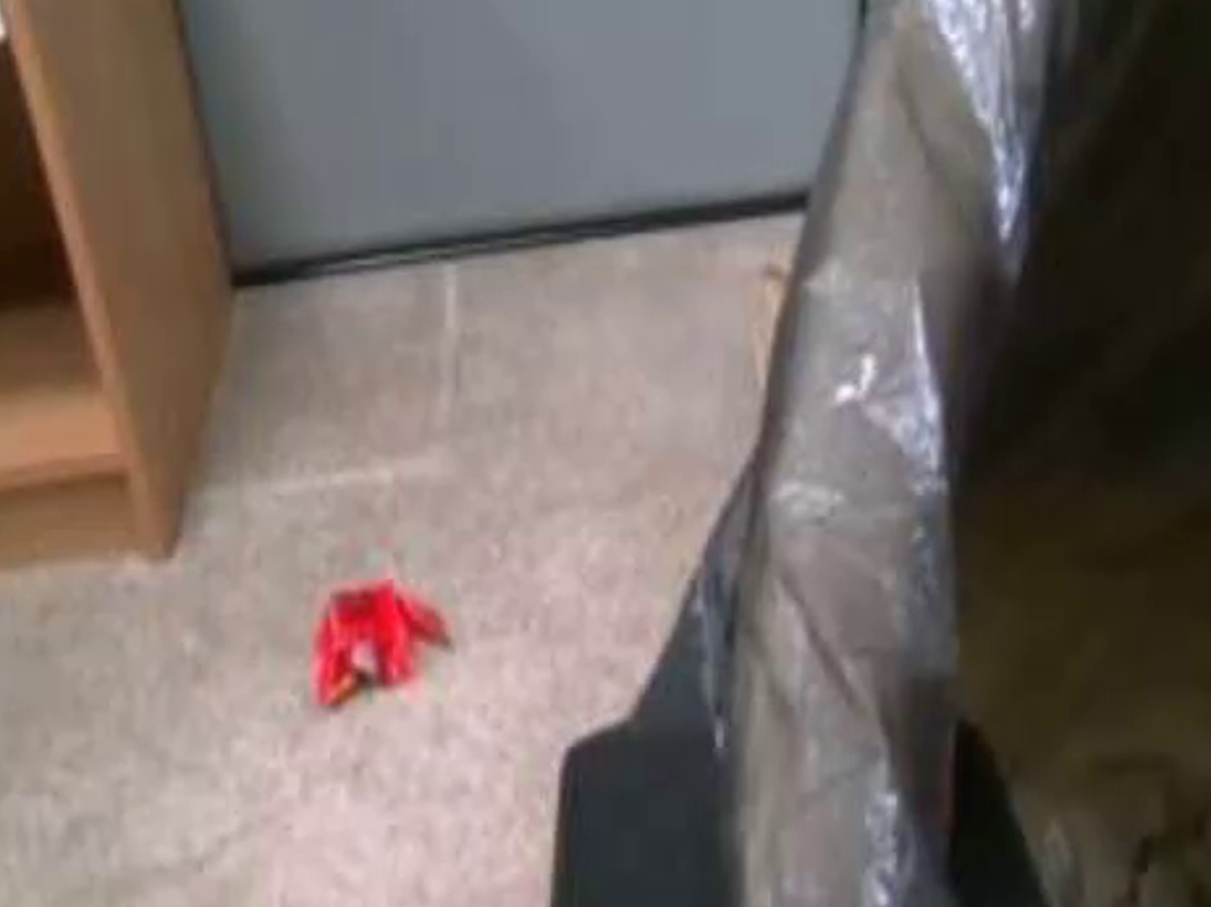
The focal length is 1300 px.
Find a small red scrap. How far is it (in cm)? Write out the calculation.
Pixel: (370, 633)
Opposite edges: (316, 656), (437, 612)
Apparent size = √((437 − 316)² + (656 − 612)²) = 129 px
True size ≈ 8.0 cm
Distance from the camera = focal length × true size ÷ apparent size = 1300 × 8.0 ÷ 129 = 80.6 cm
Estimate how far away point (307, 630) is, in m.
0.87
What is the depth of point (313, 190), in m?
1.16
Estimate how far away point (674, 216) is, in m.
1.21
